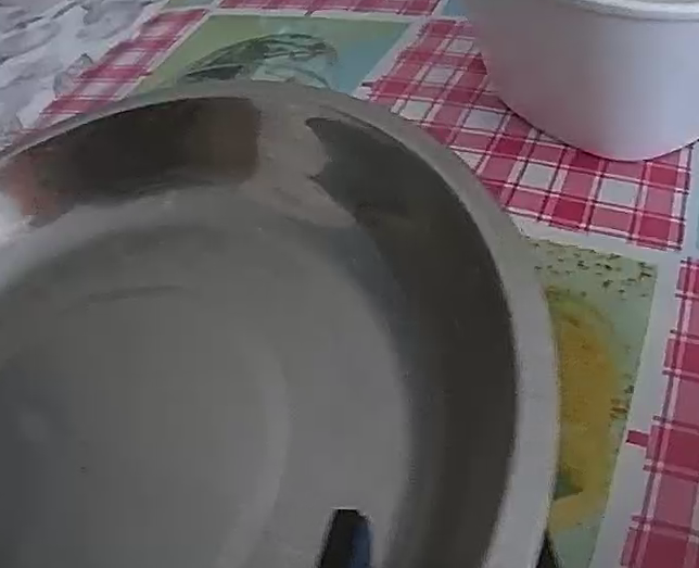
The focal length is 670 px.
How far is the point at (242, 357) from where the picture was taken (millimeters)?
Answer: Its depth is about 174mm.
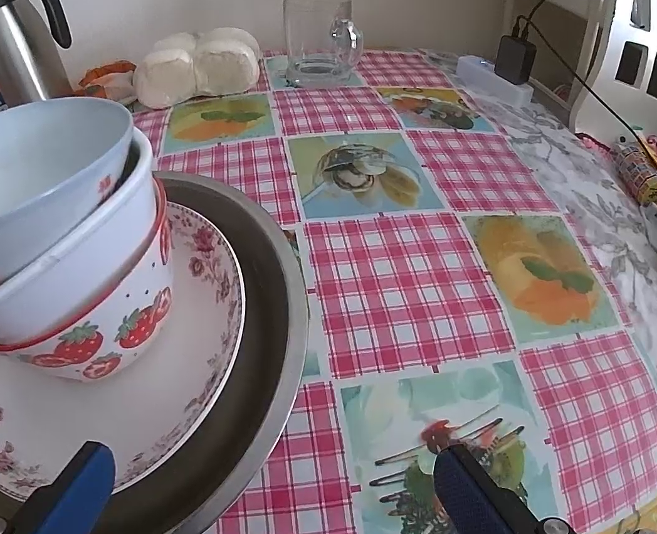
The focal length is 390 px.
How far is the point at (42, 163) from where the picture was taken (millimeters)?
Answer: Its depth is about 136mm.
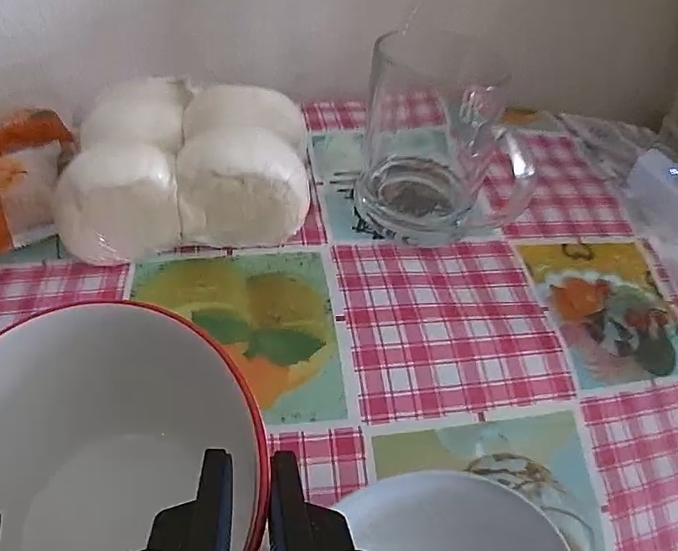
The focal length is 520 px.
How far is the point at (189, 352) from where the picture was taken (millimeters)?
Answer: Its depth is about 133mm.
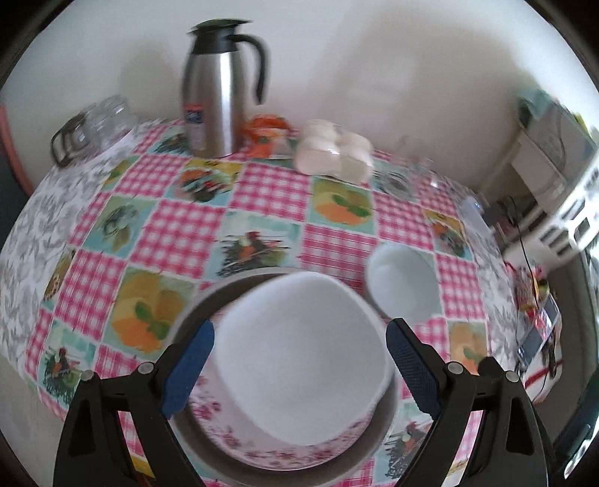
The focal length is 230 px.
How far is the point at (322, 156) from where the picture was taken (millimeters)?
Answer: Its depth is about 368mm.
